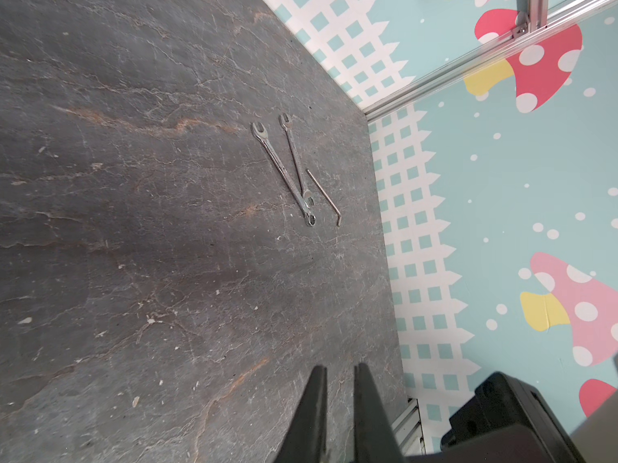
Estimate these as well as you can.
How do the spot at pixel [107, 423] and the spot at pixel [496, 193] compare, which is closer to the camera? Tell me briefly.
=> Looks like the spot at pixel [107, 423].
Distance of the spot at pixel [92, 219] relative to the spot at pixel [139, 282]? Tell me briefly.
=> That's roughly 6cm.
How far away from the viewer does the spot at pixel [92, 219] sit? Tell me briefly.
=> Roughly 23cm from the viewpoint.
Camera distance of the spot at pixel [139, 282]? Tell me briefly.
=> Somewhere near 25cm.
